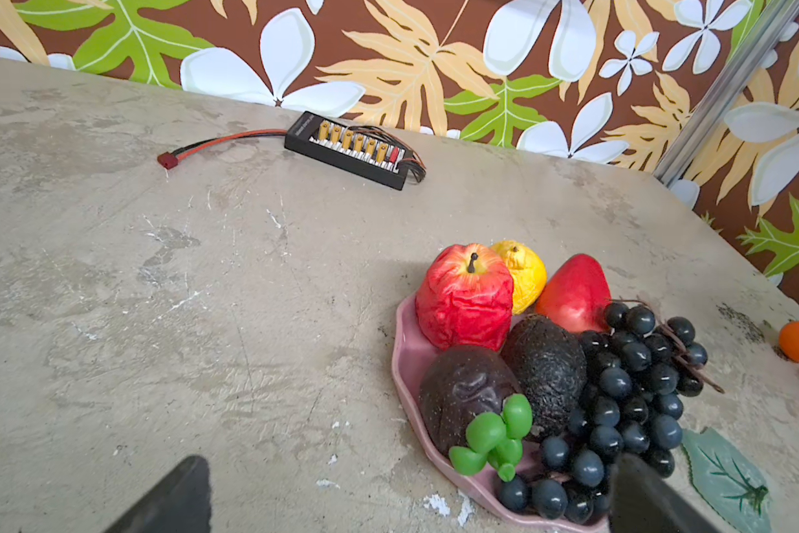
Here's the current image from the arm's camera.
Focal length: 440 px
you're the gripper. is the pink fruit bowl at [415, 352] less than 10 centimeters from your fingertips? Write 1 for yes and 0 for no.
0

Find the left/right offset of the avocado at [545, 355] relative to the tips of the gripper. Tell me briefly.
Roughly 8.6 centimeters right for the avocado at [545, 355].

How far must the jaws travel forward to reach the level of the avocado at [545, 355]? Tell me briefly.
The avocado at [545, 355]: 15.4 centimeters.

